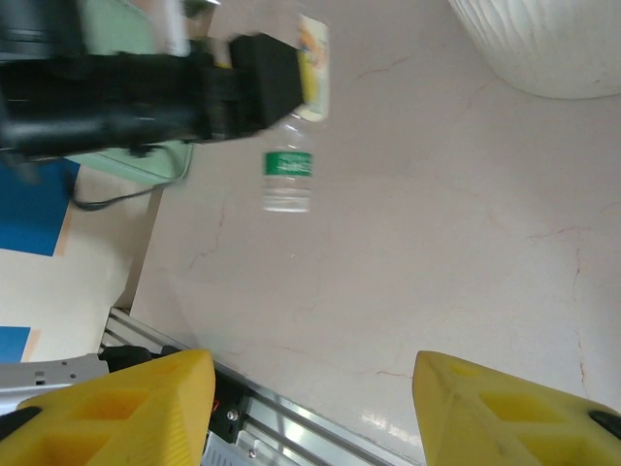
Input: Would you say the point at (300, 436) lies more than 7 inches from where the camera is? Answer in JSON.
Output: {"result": true}
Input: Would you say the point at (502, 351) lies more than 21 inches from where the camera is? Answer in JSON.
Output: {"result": false}
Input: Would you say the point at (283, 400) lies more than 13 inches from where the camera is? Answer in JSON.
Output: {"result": true}
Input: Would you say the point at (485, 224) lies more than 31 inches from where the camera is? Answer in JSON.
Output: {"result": false}
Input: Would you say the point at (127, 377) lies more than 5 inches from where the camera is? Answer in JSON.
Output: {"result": false}
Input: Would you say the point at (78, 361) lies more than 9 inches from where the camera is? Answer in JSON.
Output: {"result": true}
